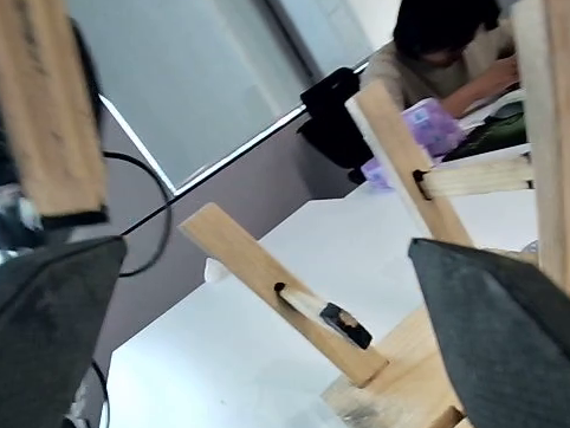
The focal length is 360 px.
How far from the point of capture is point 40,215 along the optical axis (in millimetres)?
180

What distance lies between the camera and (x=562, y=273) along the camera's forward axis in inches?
9.16

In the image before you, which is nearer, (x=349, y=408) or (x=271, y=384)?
(x=349, y=408)

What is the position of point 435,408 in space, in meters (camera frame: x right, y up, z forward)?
(0.109, -0.142, 0.264)

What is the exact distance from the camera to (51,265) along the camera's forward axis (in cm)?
6.5

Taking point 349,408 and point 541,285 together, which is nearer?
point 541,285

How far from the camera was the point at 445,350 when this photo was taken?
0.08 m

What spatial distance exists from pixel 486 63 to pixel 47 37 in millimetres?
1225

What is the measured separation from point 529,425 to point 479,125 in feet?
3.01

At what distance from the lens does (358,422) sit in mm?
285

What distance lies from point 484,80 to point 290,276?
90.1cm

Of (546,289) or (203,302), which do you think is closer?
(546,289)

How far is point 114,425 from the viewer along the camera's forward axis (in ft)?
1.78

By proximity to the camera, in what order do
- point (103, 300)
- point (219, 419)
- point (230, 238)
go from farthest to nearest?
point (219, 419) > point (230, 238) > point (103, 300)

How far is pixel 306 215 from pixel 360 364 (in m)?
0.68

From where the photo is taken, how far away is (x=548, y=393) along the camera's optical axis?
54 millimetres

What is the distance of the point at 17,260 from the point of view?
0.213 feet

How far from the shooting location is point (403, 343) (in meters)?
0.34

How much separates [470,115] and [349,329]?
925 millimetres

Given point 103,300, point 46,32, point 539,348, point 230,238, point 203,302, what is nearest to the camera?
point 539,348

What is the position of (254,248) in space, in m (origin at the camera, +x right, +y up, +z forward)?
(-0.024, -0.027, 0.276)

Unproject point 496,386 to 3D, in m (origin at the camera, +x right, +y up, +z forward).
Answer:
(0.037, -0.031, 0.065)

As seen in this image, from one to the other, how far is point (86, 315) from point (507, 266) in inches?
3.31
